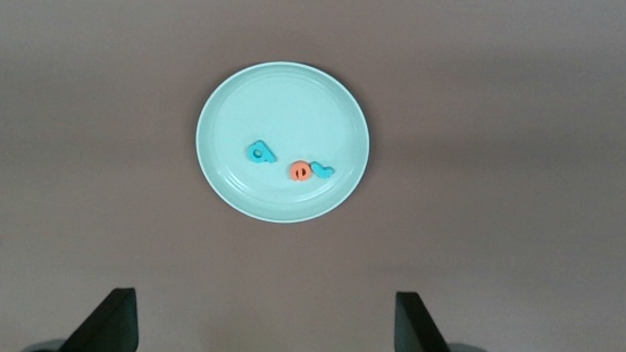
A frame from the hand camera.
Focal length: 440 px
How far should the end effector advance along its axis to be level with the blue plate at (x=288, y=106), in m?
0.357 m.
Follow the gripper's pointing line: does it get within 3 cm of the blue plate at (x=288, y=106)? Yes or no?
No.
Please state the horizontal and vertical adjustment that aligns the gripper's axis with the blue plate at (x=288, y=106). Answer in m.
Right: 0.001 m, then up: 0.060 m.
